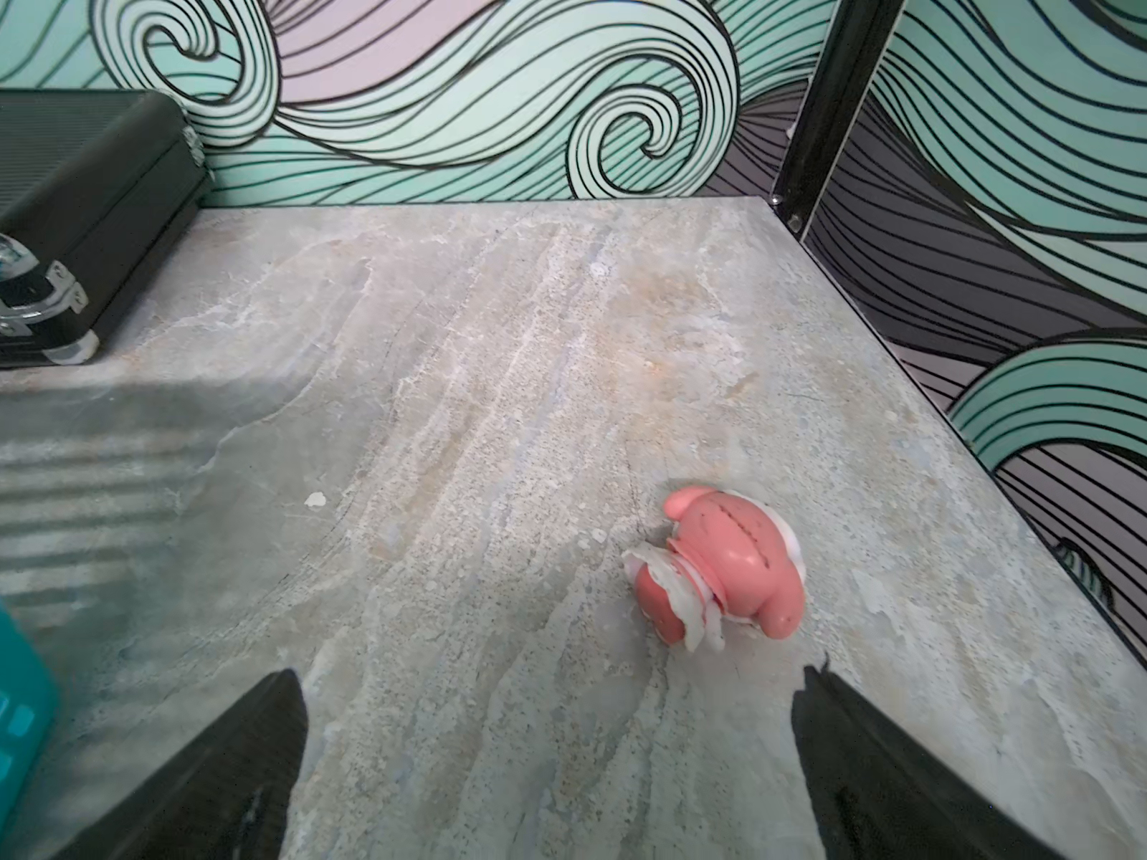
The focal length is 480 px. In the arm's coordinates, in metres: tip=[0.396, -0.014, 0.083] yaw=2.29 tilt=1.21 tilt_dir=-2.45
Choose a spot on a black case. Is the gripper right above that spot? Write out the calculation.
Black case: pixel (25, 198)
Where the gripper would land: (538, 778)
Offset right in the image ≈ -0.252 m
Offset up in the image ≈ 0.199 m
Image right, in the arm's axes = (cos(yaw), sin(yaw)) = (cos(2.29), sin(2.29)) = (-0.659, 0.752)
Image up, in the arm's axes = (-sin(yaw), cos(yaw)) = (-0.752, -0.659)
Move = offset right × image right + offset up × image up = -0.252 × (-0.659, 0.752) + 0.199 × (-0.752, -0.659) = (0.016, -0.321) m
Goal = tip + move = (0.396, -0.014) + (0.016, -0.321) = (0.412, -0.335) m
Distance to move = √(0.016² + (-0.321)²) = 0.321 m
Lined up (within 0.02 m)? 0.321 ≥ 0.02, so no
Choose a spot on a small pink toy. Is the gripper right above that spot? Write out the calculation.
Small pink toy: pixel (727, 568)
Where the gripper would land: (538, 778)
Offset right in the image ≈ 0.066 m
Offset up in the image ≈ 0.057 m
Image right, in the arm's axes = (cos(yaw), sin(yaw)) = (cos(2.29), sin(2.29)) = (-0.659, 0.752)
Image up, in the arm's axes = (-sin(yaw), cos(yaw)) = (-0.752, -0.659)
Move = offset right × image right + offset up × image up = 0.066 × (-0.659, 0.752) + 0.057 × (-0.752, -0.659) = (-0.086, 0.012) m
Goal = tip + move = (0.396, -0.014) + (-0.086, 0.012) = (0.310, -0.002) m
Distance to move = √((-0.086)² + 0.012²) = 0.087 m
Lined up (within 0.02 m)? 0.087 ≥ 0.02, so no
